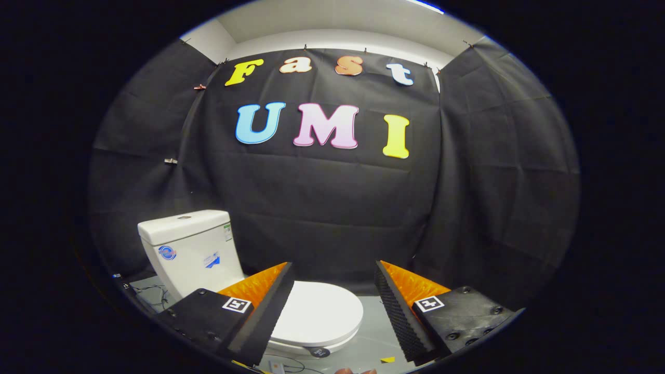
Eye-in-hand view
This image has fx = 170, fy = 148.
> What depth does the camera see the spot at pixel 391,106 at? Reply in plain English.
The spot at pixel 391,106 has a depth from the camera of 91.1 cm.
> How far off is the spot at pixel 254,91 from whoever took this picture? Reply in plain English.
The estimated depth of the spot at pixel 254,91 from the camera is 86.0 cm.
> the depth at the spot at pixel 221,142? Reply in plain English.
The spot at pixel 221,142 appears at a camera distance of 85.7 cm.
> The spot at pixel 205,240 — depth? Reply in plain English.
In camera coordinates, the spot at pixel 205,240 has a depth of 39.5 cm.
